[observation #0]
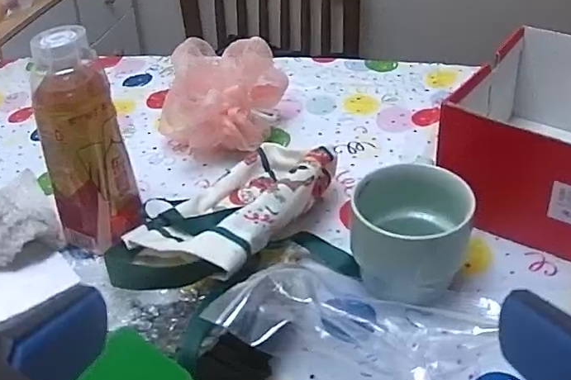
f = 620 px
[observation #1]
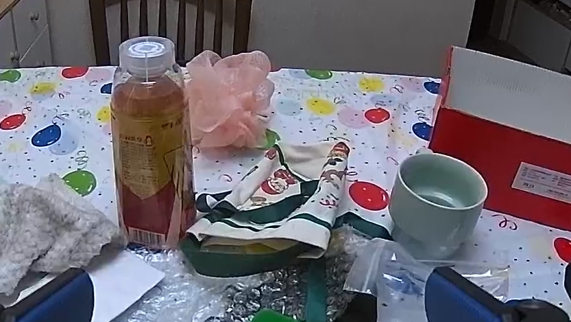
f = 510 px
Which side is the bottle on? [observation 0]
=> left
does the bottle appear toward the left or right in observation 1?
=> left
